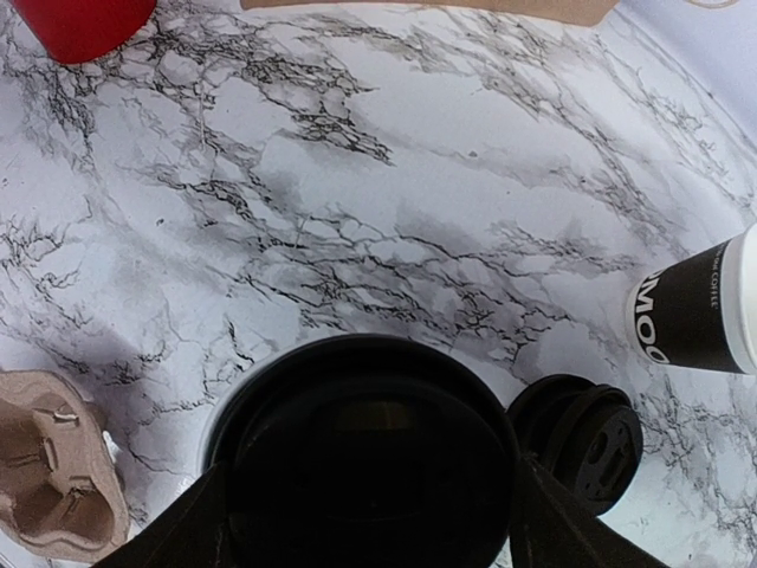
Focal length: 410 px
If you tore the picture into two strips with a vertical tear separating the red cup at 77,30 from the takeout coffee cup at 692,310, which strip would the red cup at 77,30 be on, the right or left strip?
left
If the image were cropped to keep only x < width / 2, would the red cup at 77,30 be cut out?
no
